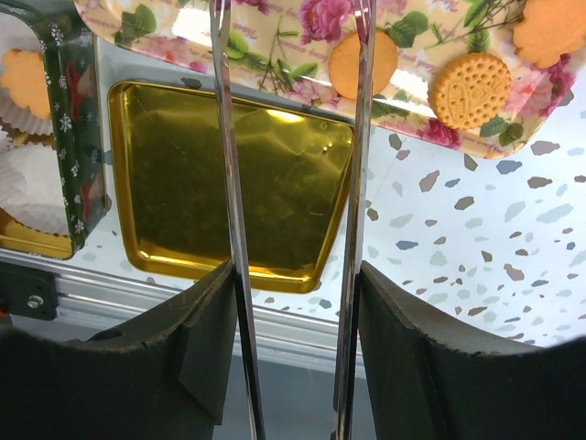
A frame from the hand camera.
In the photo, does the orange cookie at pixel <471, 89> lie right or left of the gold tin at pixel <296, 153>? Right.
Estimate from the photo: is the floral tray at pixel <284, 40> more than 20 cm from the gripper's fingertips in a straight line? No.
